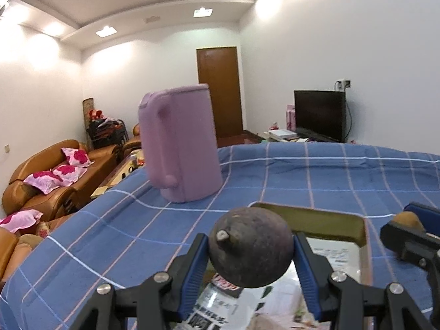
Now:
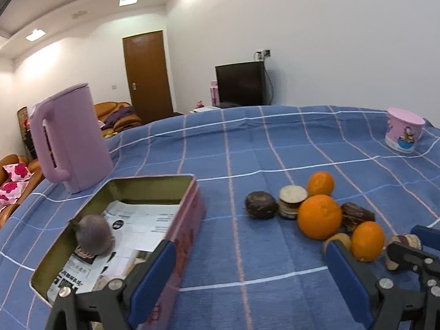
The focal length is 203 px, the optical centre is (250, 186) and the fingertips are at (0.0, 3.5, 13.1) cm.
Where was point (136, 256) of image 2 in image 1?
[301, 293]
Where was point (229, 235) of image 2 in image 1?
[387, 275]
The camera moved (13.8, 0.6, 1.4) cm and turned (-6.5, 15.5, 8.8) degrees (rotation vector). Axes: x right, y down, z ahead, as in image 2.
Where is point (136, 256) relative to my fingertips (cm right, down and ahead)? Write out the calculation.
In image 1: (301, 293)
Lens distortion: too large to triangulate
Estimated depth ≈ 18.6 cm
Right of the camera ≈ -12.4 cm
Down from the camera ≈ 7.6 cm
From the fingertips = (right, down, depth) − fingertips = (-12.4, 7.6, 18.6) − (0.0, 3.5, 13.1) = (-12.4, 4.1, 5.5) cm
Between the fingers? no
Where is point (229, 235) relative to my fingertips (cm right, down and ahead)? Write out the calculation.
In image 1: (387, 275)
Lens distortion: too large to triangulate
Estimated depth ≈ 21.0 cm
Right of the camera = (x − centre x) × depth / focal length = (229 − 250) × 21.0 / 203 = -2.2 cm
Down from the camera = (y − centre y) × depth / focal length = (235 − 186) × 21.0 / 203 = 5.1 cm
From the fingertips = (right, down, depth) − fingertips = (-2.2, 5.1, 21.0) − (0.0, 3.5, 13.1) = (-2.2, 1.6, 7.9) cm
Between the fingers? no
